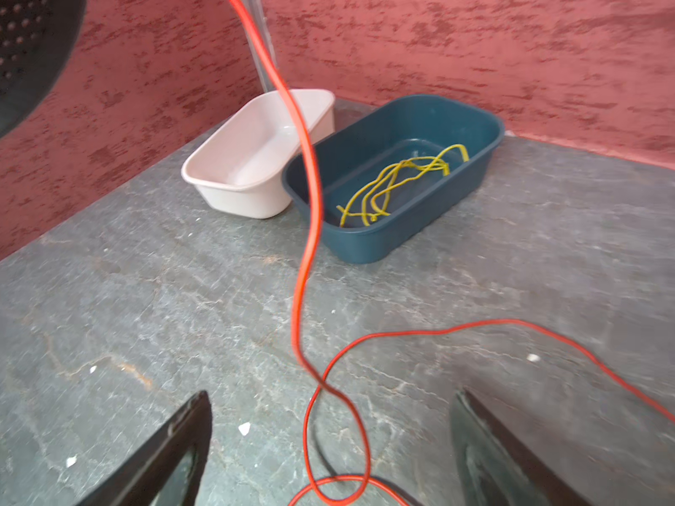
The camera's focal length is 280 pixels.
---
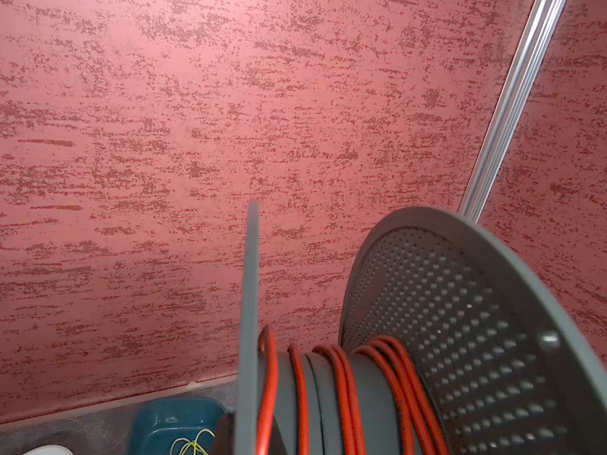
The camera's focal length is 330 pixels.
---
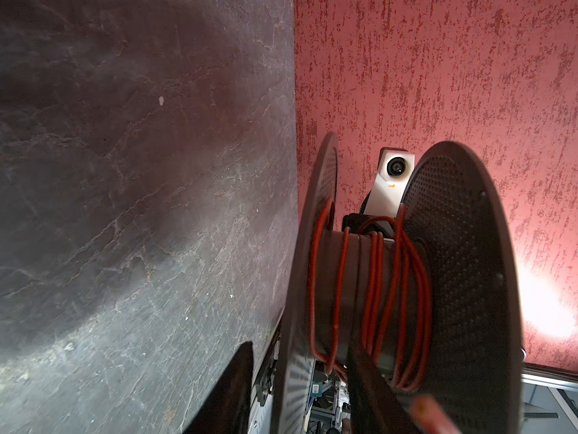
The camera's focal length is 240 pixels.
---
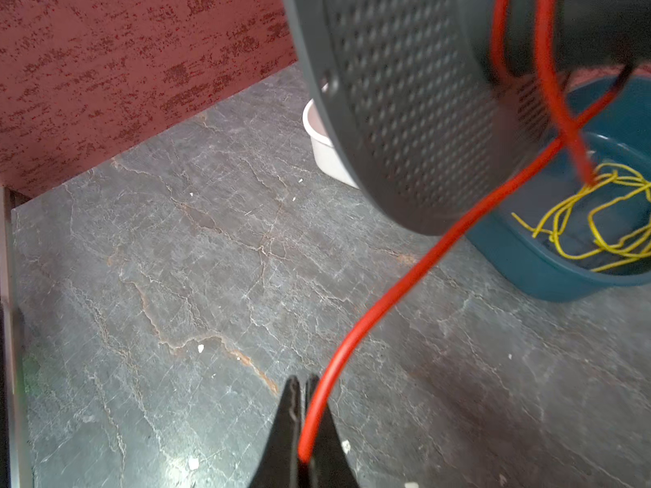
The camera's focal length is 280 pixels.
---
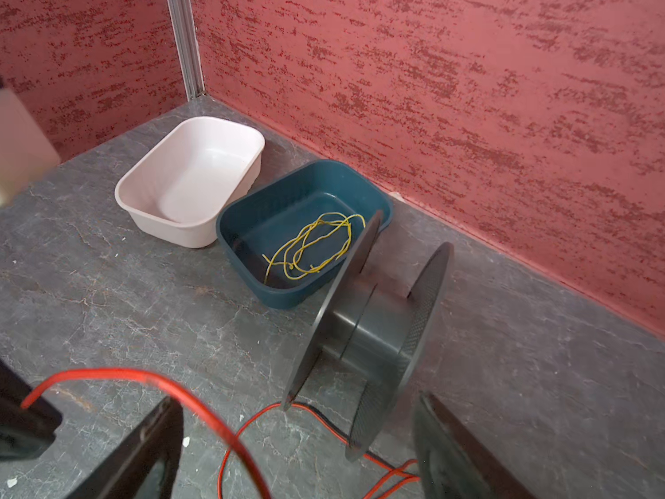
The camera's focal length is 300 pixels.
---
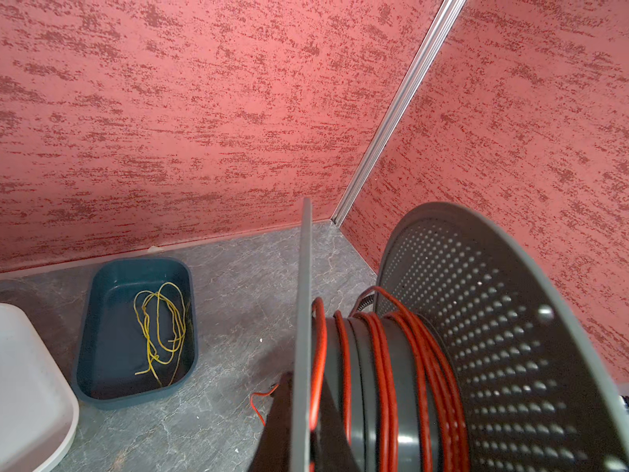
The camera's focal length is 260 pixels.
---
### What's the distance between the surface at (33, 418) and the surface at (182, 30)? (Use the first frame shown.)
Just about 635 mm.

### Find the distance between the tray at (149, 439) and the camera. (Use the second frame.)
It's about 537 mm away.

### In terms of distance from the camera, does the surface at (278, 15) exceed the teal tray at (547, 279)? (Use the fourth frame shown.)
Yes

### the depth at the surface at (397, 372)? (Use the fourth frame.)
The camera is 236 mm from the surface at (397, 372).

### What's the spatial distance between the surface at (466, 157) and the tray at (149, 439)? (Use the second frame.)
It's about 822 mm.

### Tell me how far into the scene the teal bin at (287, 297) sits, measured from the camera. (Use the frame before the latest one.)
The camera is 359 mm from the teal bin at (287, 297).

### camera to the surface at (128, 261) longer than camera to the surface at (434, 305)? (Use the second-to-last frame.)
Yes

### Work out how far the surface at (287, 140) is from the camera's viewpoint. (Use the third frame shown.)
The depth is 564 mm.

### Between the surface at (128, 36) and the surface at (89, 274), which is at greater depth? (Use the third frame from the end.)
The surface at (128, 36) sits farther back.

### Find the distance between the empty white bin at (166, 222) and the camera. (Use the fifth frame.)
Looks like 375 mm.

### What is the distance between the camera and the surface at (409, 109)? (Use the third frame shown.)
Estimated at 600 mm.

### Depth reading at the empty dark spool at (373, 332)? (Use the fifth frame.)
Looks like 262 mm.

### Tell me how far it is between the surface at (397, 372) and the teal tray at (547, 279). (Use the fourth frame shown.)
approx 131 mm

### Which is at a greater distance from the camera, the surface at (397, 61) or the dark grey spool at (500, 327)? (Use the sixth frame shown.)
I think the surface at (397, 61).

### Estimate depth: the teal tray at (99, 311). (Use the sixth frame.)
I'd say 461 mm.

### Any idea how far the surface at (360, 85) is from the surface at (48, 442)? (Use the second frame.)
Estimated: 775 mm.

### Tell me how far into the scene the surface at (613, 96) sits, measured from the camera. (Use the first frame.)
The camera is 340 mm from the surface at (613, 96).

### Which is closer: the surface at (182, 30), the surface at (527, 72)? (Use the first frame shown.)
The surface at (527, 72) is nearer the lens.

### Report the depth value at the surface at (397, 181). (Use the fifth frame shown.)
584 mm, roughly.

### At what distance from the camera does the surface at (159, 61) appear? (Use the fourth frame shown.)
Depth: 409 mm.

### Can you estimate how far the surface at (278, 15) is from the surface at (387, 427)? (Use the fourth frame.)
I'd say 606 mm.

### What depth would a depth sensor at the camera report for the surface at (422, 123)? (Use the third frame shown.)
Close to 602 mm.

